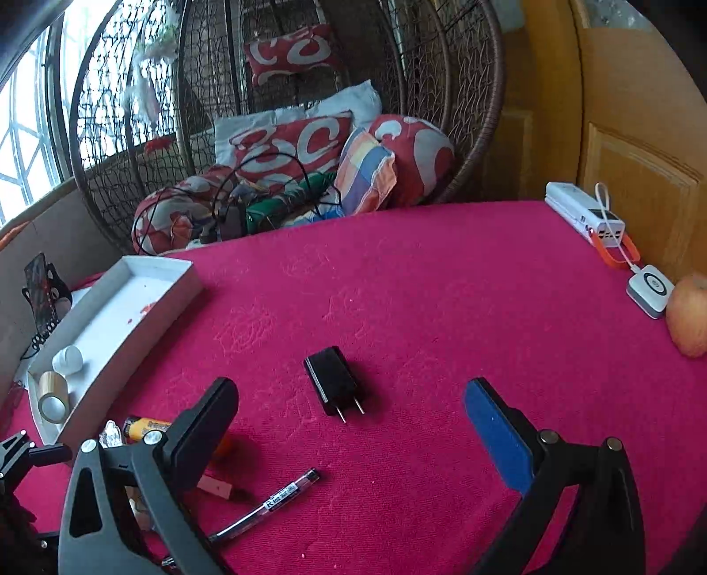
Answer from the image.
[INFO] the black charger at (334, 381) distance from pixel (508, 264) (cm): 21.9
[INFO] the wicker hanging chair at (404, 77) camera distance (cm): 58.6
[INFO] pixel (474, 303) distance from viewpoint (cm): 22.6
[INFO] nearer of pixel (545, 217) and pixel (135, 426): pixel (135, 426)
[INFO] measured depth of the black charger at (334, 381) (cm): 17.3
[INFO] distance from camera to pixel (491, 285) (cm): 23.9
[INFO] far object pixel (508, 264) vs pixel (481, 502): pixel (508, 264)
